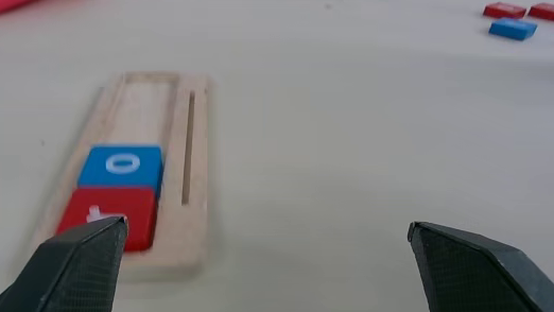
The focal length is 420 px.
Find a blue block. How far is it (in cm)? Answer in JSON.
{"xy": [516, 30], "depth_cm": 37.7}
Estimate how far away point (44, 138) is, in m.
0.216
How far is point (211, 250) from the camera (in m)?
0.159
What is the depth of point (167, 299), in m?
0.141
